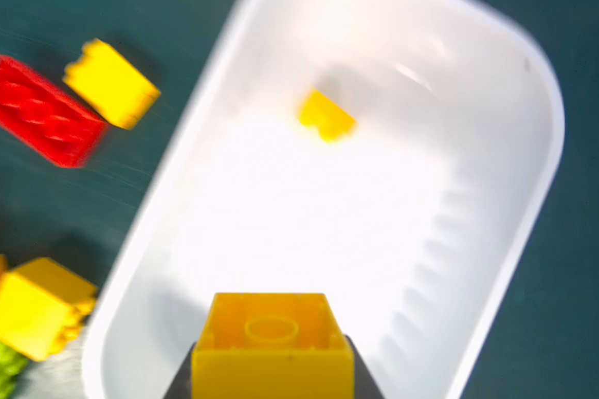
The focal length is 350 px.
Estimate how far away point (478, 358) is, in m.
0.22
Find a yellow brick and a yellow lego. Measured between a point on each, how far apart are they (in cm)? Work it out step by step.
Yellow brick: pixel (42, 301), depth ≈ 18.4 cm
Yellow lego: pixel (272, 357), depth ≈ 6.4 cm
Offset across the image ≈ 12.5 cm
Depth offset = 18.4 − 6.4 = 12.0 cm
Total distance = √(offset across the image² + depth offset²) = √(12.5² + 12.0²) = 17.3 cm
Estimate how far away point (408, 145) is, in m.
0.22
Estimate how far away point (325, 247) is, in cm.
21.6
